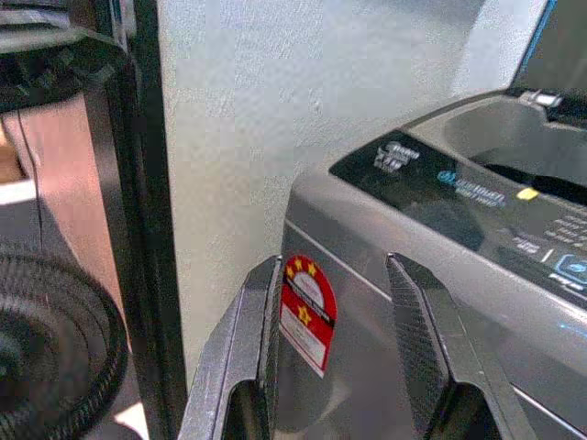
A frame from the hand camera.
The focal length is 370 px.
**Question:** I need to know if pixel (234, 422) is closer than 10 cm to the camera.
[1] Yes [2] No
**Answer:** 1

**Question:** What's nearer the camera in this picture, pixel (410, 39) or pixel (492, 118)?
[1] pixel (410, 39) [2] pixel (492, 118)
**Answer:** 2

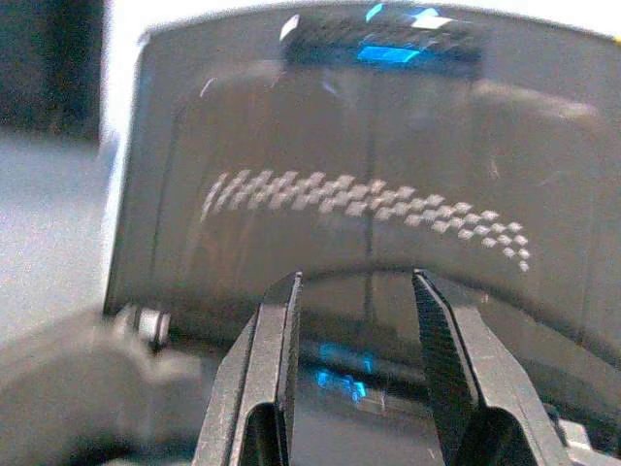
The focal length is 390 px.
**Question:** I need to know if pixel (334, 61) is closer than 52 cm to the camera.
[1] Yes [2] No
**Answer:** 1

